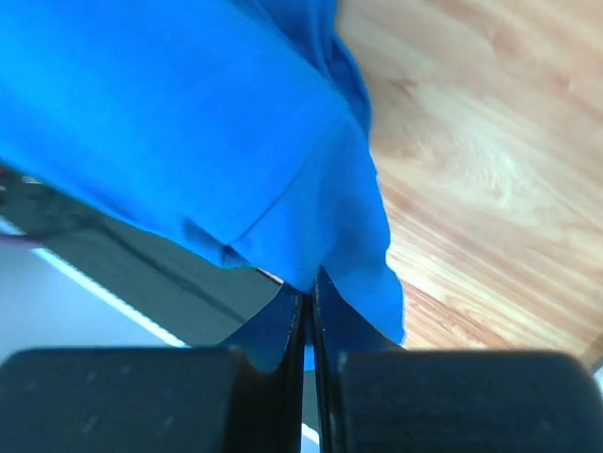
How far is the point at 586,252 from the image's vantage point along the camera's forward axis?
0.31m

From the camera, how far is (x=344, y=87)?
0.32 meters

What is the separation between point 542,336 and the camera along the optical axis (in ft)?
1.11

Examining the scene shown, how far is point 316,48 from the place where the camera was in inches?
11.95

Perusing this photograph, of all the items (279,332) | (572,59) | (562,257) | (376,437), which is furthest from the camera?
(562,257)

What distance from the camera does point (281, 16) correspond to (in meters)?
0.31

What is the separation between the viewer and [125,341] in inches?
17.74

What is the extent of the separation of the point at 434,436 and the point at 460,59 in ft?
1.05

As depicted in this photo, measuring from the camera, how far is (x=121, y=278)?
429 millimetres

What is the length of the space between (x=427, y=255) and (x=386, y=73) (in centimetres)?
15.1

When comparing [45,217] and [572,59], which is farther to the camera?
[45,217]

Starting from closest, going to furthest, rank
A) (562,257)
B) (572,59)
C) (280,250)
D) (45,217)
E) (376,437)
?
1. (376,437)
2. (280,250)
3. (572,59)
4. (562,257)
5. (45,217)

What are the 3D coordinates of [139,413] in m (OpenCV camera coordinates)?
(-0.012, 0.014, 0.031)

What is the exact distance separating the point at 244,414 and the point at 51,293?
50.4 cm

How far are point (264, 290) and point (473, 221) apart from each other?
0.642ft

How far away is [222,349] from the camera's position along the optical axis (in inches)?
1.35

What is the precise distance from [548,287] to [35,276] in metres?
0.51

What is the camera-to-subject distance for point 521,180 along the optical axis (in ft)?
1.01

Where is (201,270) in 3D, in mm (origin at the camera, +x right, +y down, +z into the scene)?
(-96, 42, 403)

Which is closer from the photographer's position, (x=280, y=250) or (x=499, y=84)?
(x=280, y=250)

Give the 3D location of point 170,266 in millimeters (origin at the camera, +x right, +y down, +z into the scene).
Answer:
(-128, 39, 410)

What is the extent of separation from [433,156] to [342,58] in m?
0.10
